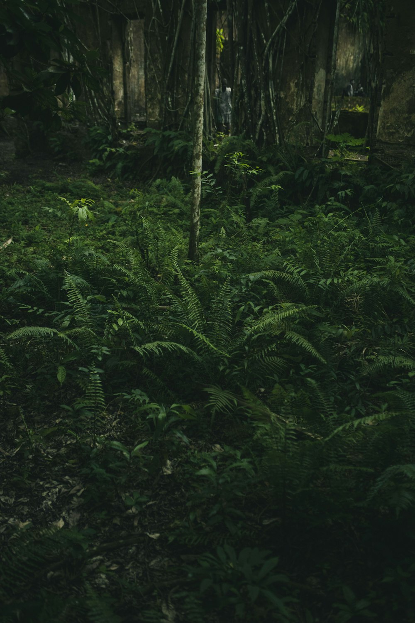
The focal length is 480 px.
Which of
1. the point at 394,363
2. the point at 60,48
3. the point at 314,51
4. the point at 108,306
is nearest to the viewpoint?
the point at 60,48

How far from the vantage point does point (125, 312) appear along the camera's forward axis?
12.5ft

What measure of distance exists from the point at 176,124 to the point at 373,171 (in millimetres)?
4201

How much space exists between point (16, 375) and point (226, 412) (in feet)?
5.29

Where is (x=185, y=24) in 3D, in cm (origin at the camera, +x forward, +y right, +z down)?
(893, -41, -535)

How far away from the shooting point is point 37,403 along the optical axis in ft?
11.2

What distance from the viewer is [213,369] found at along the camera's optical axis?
3471 mm

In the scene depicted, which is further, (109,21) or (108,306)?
(109,21)

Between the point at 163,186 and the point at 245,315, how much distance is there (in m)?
4.49

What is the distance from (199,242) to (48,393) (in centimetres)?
271

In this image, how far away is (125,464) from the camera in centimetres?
284

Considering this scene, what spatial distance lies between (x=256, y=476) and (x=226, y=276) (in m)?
2.44

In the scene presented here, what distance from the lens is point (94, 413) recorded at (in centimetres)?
322

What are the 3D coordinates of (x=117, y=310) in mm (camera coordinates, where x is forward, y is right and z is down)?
(4105, -773, -12)

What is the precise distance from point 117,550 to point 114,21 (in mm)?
10488

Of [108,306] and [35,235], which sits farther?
[35,235]

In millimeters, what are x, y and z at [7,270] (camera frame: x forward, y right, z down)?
(4859, -2027, -419)

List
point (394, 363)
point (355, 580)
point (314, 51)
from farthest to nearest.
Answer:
1. point (314, 51)
2. point (394, 363)
3. point (355, 580)

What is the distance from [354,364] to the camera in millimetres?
3643

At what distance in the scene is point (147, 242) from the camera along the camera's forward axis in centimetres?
520

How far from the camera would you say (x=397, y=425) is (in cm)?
249

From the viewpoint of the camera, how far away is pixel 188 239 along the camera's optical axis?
18.6ft

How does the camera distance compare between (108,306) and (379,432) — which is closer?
(379,432)
